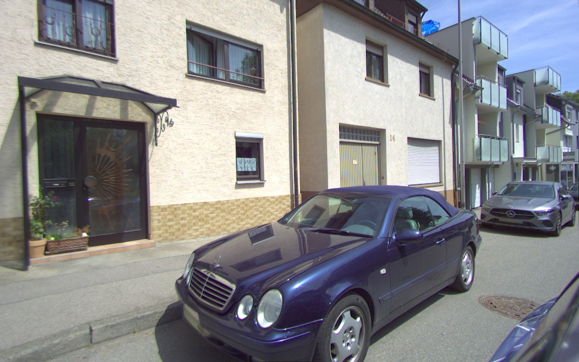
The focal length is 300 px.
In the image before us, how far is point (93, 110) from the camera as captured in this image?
4.93 metres

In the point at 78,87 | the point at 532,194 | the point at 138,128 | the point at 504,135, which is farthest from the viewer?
the point at 504,135

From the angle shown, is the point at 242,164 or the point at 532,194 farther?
the point at 532,194

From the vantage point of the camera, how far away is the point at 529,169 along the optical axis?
24163mm

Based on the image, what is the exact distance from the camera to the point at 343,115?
9.06 meters

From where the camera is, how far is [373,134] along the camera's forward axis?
10.4m

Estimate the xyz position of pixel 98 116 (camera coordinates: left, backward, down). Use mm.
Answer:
(3112, -4972, -978)

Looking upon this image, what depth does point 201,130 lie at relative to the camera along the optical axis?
622 cm

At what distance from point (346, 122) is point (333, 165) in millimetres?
1436

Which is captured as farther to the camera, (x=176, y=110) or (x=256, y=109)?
(x=256, y=109)

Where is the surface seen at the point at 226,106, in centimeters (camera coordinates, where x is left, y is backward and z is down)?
(131, -657, -151)

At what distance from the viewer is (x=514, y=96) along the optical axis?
20.6 meters

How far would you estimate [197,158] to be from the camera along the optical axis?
20.1 ft

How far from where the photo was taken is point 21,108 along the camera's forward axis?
3.85 metres

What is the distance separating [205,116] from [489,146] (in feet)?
48.6

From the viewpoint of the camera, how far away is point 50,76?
4.19 meters

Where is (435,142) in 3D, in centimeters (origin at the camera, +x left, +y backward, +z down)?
(-655, -1309, -146)

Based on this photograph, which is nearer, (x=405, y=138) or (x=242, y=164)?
(x=242, y=164)

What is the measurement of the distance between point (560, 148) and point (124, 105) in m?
30.0

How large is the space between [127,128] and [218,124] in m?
1.79

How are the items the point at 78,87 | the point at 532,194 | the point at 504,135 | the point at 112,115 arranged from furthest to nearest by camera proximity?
the point at 504,135 > the point at 532,194 > the point at 112,115 > the point at 78,87

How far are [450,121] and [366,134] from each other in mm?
6107

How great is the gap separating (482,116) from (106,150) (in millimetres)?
19126
